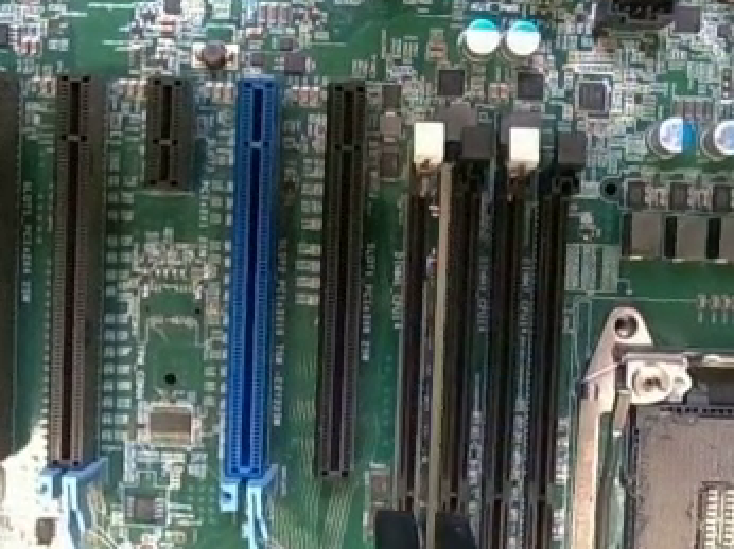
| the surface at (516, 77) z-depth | 197 mm. |
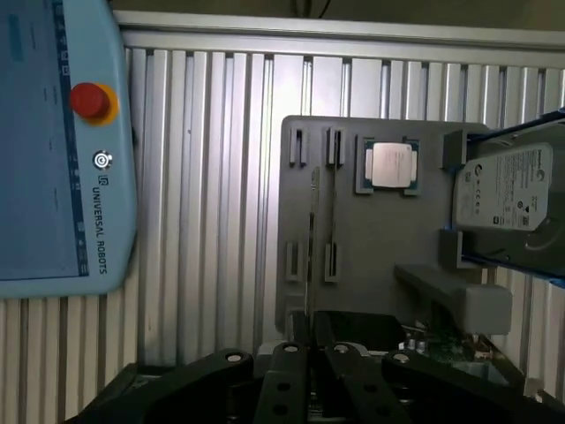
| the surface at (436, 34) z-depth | 347 mm. |
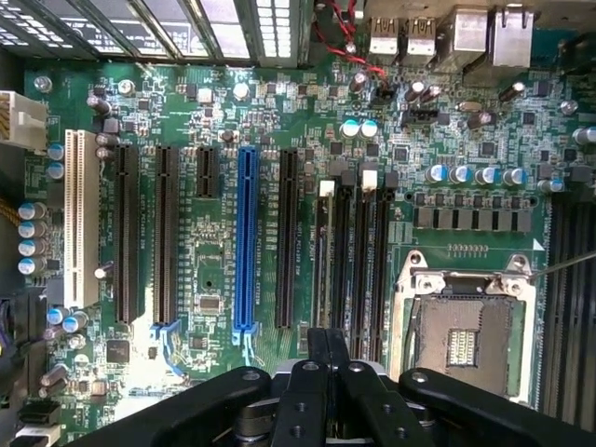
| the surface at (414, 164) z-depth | 190 mm. |
